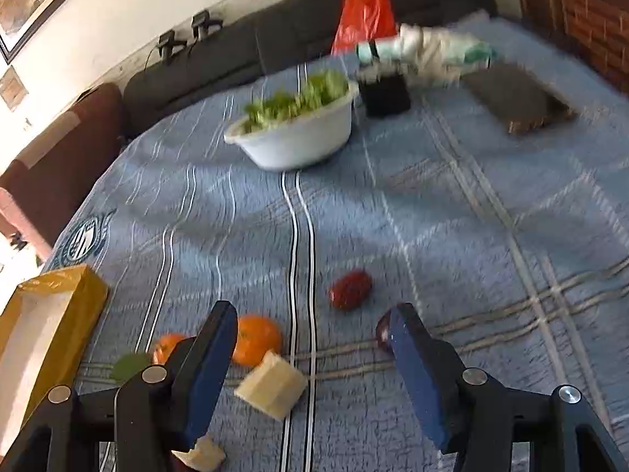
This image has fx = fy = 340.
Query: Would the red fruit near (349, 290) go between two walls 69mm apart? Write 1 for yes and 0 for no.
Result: 1
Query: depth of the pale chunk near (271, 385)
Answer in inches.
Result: around 6.8in
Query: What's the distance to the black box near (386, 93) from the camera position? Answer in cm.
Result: around 35.8cm
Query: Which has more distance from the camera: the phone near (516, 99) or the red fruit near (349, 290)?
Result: the phone
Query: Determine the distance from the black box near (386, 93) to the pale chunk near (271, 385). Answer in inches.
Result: around 12.5in
